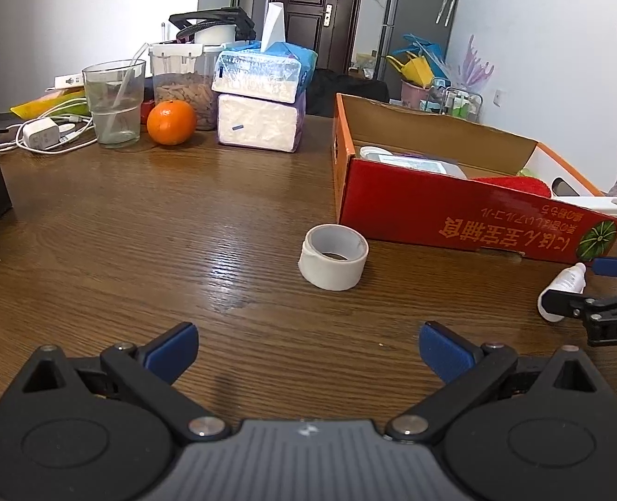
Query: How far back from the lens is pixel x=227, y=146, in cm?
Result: 41.3
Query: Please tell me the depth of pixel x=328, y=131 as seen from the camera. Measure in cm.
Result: 49.9
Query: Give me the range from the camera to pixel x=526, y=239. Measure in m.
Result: 0.281
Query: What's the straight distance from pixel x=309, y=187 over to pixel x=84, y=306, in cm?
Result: 24.0
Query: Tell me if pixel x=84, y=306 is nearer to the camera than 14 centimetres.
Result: no
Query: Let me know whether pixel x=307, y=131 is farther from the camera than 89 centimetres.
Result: no
